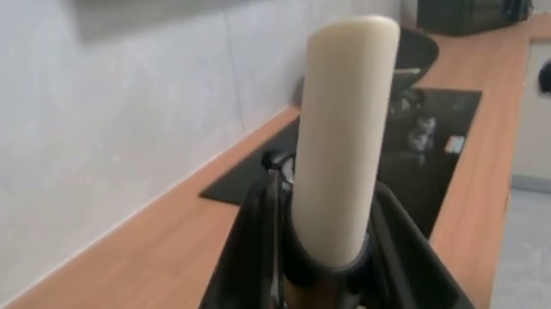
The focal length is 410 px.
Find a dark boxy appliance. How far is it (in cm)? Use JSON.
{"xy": [470, 5], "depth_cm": 138.9}
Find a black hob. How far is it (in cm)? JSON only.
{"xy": [431, 115], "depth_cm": 94.5}
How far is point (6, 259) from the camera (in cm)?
52.1
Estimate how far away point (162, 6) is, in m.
0.661
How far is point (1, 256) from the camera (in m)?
0.514
